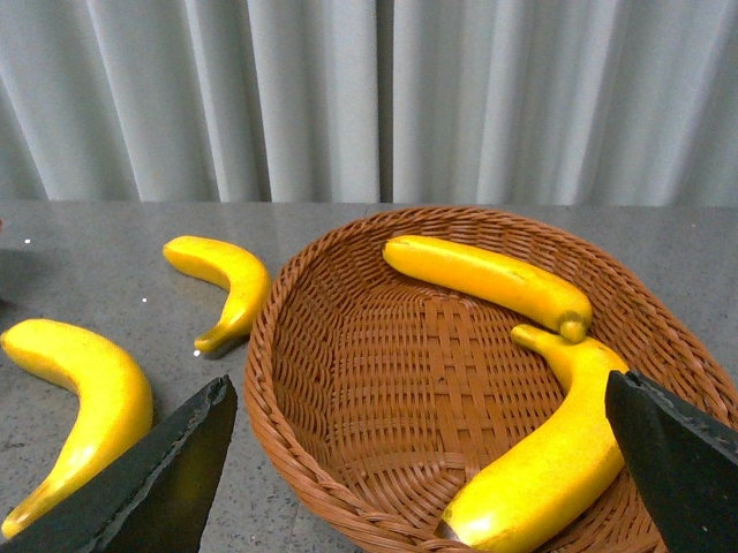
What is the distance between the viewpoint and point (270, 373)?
0.788 feet

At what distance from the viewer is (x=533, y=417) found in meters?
0.29

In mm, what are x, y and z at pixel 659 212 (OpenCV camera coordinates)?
(383, -92, 603)

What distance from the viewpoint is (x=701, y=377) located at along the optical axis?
24.1cm

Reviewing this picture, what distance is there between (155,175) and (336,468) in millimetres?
559

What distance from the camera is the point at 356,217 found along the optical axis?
0.61 metres

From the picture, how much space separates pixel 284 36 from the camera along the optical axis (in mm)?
561

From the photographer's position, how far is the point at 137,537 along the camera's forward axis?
6.6 centimetres

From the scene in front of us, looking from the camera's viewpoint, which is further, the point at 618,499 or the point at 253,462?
the point at 253,462

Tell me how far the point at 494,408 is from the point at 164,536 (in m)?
0.25

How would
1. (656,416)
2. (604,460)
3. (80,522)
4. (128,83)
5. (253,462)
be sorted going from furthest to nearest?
(128,83) > (253,462) > (604,460) > (656,416) > (80,522)

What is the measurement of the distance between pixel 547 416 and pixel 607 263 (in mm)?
137

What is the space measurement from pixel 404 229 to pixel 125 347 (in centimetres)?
25.6

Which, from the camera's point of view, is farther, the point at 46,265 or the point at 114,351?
the point at 46,265

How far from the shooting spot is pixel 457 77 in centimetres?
58.9

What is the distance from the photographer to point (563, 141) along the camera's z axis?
2.005 feet

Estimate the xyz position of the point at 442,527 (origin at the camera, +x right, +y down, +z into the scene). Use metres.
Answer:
(0.031, 0.106, 0.198)

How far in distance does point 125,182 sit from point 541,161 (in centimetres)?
62.1

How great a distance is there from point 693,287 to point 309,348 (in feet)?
1.24

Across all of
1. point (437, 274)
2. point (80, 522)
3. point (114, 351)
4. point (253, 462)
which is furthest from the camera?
point (437, 274)

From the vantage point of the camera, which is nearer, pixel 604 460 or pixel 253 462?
pixel 604 460

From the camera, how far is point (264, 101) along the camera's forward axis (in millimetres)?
595

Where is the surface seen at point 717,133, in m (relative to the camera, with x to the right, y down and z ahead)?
(0.453, -0.194, 0.592)
